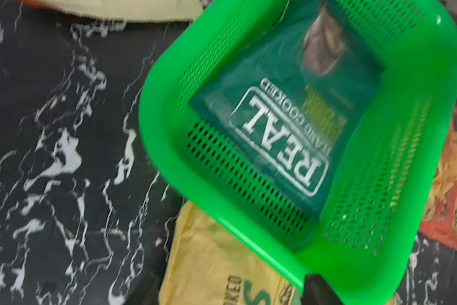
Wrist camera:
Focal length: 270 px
Teleop here, how wide is the green basket so I can set the jaws, in centimeters? -> 27.1
Identify whichever of the green basket and the dark green bag lies farther from the camera. -> dark green bag
Let me check the distance from the dark green bag at pixel (x=288, y=99) to the green basket at pixel (x=354, y=246). (Unit: centimeters) -> 16.2
